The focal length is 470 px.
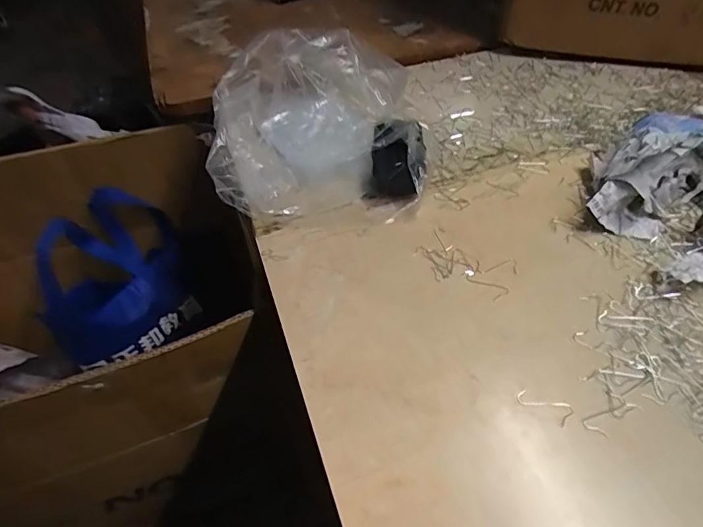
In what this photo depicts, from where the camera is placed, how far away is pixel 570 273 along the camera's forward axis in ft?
1.286

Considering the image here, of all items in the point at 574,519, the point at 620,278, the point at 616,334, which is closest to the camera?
the point at 574,519

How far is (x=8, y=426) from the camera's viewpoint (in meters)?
0.397

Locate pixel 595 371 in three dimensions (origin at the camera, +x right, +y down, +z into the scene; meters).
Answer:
(0.173, 0.077, 0.330)

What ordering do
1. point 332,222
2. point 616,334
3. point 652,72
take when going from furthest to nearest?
point 652,72 → point 332,222 → point 616,334

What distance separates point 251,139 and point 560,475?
403 millimetres

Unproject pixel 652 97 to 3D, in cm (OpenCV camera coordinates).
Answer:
(37.1, -20.5, 57.4)

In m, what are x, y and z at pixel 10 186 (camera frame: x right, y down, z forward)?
(-0.426, -0.096, 0.581)

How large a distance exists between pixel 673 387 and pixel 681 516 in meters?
0.085

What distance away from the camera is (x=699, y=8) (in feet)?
1.804

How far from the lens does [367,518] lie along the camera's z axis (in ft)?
0.901

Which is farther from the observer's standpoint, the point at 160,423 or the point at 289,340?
the point at 160,423

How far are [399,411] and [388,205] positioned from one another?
215 millimetres

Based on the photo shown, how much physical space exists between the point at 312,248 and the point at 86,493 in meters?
0.399

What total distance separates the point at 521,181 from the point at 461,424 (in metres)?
0.275

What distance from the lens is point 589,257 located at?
404 millimetres

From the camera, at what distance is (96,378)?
1.279 ft

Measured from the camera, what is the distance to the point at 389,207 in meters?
0.459

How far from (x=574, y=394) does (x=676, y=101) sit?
0.453 m

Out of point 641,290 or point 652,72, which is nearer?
point 641,290

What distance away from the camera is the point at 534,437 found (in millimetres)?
301

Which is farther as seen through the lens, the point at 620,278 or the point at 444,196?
the point at 444,196

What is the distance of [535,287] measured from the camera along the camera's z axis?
0.385 metres
